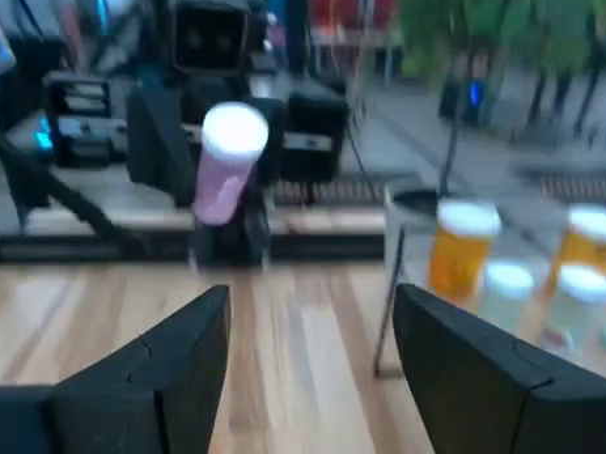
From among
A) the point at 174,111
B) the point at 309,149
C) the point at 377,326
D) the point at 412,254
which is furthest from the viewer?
the point at 377,326

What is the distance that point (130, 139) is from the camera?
9.53 inches

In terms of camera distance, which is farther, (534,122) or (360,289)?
(534,122)

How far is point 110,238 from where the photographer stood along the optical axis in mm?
604

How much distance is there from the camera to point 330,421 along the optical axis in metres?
0.405

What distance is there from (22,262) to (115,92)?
18.94 inches

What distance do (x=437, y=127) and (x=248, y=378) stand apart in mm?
4573

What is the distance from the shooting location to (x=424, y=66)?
49.6 centimetres

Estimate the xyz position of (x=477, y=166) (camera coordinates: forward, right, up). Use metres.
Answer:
(3.591, 1.434, 0.498)

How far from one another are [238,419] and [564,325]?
28.5 cm

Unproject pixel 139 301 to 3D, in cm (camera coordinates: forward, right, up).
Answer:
(54.2, -21.6, -9.8)

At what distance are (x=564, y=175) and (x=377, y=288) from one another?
3588 millimetres

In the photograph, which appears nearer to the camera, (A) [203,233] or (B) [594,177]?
(A) [203,233]

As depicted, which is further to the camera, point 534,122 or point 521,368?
point 534,122

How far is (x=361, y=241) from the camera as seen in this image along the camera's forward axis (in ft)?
2.298

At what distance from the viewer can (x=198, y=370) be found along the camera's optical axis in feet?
0.247

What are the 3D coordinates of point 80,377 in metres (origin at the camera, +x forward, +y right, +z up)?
(0.059, -0.033, -0.022)

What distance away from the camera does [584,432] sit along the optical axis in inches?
1.99

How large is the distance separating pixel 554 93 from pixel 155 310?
5106 millimetres

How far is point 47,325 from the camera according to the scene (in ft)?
1.598

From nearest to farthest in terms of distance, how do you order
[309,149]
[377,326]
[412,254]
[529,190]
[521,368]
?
[521,368], [309,149], [412,254], [377,326], [529,190]

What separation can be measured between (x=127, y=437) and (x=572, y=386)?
2.35 inches

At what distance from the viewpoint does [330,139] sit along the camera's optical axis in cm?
28.9
